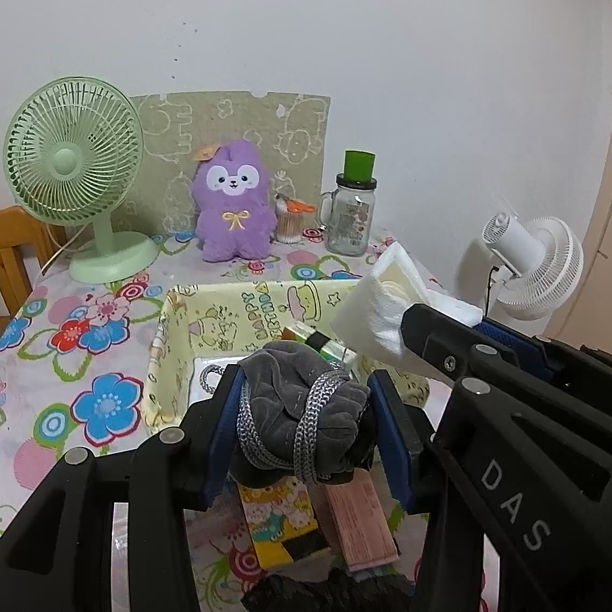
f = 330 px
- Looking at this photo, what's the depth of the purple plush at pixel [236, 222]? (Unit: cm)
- about 52.2 cm
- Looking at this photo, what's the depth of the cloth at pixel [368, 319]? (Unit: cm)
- about 13.2 cm
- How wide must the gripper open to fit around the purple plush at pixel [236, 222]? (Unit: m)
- about 0.122 m
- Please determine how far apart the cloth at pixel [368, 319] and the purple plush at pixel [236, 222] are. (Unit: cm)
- about 43.1 cm
